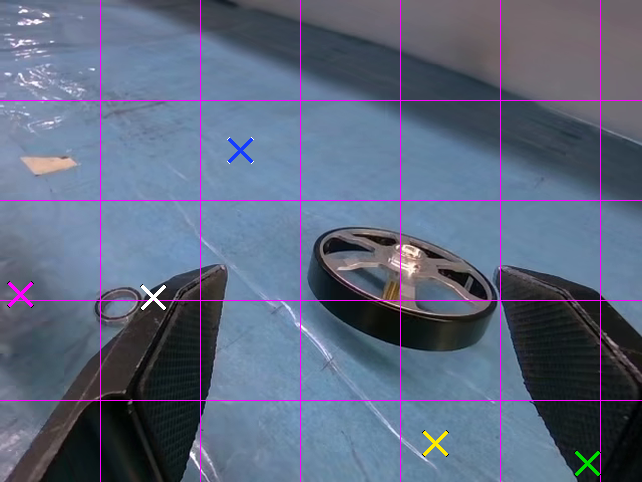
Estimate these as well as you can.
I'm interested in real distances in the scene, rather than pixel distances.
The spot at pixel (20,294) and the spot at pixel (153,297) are 14 cm apart.
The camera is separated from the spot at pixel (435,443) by 15 cm.
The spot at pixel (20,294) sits 18 cm from the camera.
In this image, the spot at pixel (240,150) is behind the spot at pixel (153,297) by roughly 22 cm.
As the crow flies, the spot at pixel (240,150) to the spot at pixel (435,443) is 23 cm.
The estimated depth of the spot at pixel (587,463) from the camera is 7 cm.
